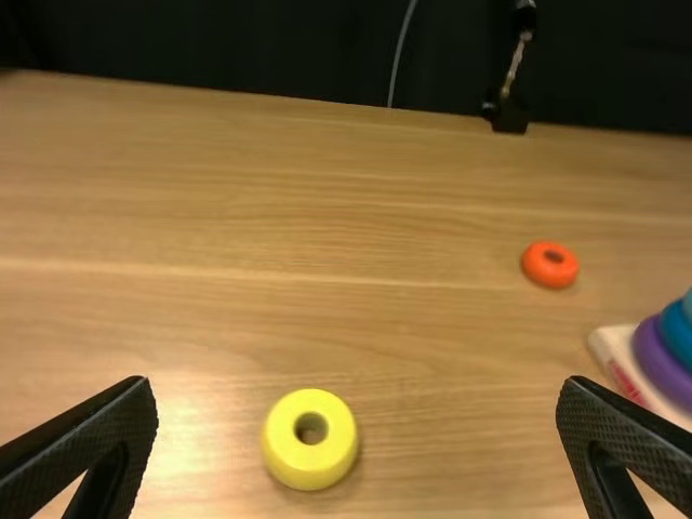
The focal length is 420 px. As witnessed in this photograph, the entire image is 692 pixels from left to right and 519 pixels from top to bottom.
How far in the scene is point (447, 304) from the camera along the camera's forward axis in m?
0.310

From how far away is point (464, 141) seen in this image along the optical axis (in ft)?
1.761

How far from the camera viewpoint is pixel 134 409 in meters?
0.074

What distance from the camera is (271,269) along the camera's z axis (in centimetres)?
31.6

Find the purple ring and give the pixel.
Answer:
(650,359)

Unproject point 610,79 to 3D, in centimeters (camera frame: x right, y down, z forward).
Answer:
(42.8, -29.2, 68.7)

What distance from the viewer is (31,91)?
49.6 cm

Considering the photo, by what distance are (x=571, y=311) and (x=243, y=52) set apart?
519 millimetres

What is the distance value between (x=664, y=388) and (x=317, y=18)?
56.2cm

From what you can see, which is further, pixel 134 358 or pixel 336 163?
pixel 336 163

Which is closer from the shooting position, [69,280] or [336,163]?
[69,280]

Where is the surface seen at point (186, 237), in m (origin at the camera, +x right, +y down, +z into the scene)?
(-0.128, -0.016, 0.331)

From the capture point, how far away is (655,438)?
0.202 ft

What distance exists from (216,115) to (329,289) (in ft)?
1.032

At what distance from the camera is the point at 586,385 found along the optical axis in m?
0.075

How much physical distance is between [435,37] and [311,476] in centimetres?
58.3

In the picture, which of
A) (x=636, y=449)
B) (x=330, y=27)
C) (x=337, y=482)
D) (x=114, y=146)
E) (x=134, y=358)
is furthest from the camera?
(x=330, y=27)

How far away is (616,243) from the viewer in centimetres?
39.9
